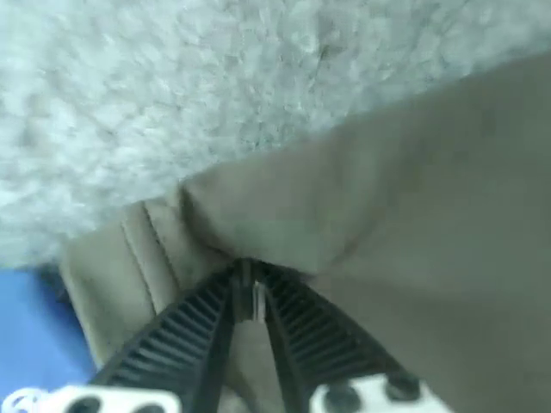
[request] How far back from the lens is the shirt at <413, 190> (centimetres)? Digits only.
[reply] 12.1
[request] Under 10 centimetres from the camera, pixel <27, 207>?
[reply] No
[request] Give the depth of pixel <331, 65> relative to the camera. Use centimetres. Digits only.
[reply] 11.5
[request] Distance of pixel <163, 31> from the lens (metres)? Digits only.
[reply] 0.113
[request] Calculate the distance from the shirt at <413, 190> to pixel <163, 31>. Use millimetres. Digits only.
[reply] 89
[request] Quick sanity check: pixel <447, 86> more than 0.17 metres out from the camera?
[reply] No
